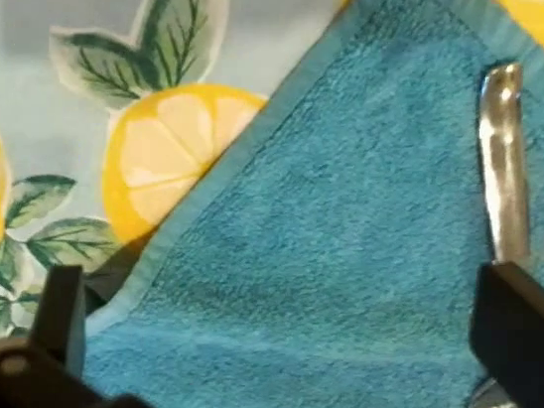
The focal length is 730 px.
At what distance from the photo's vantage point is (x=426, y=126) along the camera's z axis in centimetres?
27.3

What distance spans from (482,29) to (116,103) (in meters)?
0.127

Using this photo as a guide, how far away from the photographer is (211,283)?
0.893ft

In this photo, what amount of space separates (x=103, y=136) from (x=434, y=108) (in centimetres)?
11.7

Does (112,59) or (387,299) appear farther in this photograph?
(387,299)

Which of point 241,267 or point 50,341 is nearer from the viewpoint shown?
point 50,341

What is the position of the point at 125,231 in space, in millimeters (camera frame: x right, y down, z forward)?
(-53, 10, 262)

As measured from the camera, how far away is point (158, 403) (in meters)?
0.293

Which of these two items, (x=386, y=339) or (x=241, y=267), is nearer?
(x=241, y=267)

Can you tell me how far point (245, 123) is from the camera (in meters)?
0.257

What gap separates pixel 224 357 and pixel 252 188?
77mm

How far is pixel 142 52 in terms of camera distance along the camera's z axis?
235mm

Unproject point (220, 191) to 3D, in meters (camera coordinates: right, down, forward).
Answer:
(-0.019, -0.005, 0.262)

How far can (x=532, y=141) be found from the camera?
29.0 centimetres

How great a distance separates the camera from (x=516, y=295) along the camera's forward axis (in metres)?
0.152

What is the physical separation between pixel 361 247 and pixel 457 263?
0.042 metres

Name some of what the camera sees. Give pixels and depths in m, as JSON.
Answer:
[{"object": "blue towel", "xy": [300, 235], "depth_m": 0.279}, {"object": "fork", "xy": [501, 164], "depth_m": 0.285}]

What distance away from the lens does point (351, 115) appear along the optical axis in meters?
0.261
